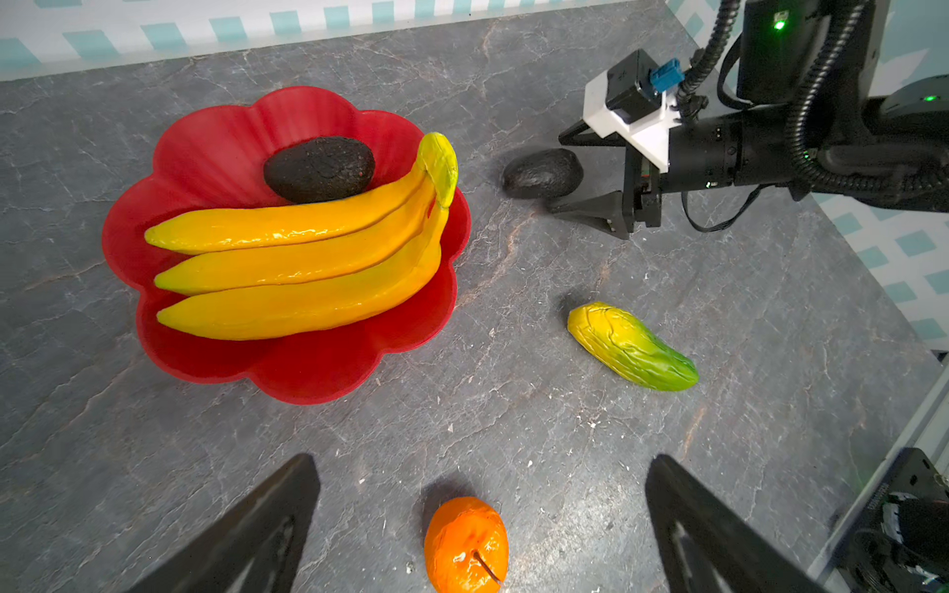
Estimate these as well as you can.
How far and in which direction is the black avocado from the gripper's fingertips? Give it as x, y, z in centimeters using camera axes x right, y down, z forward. (-13.4, -14.2, 18.2)
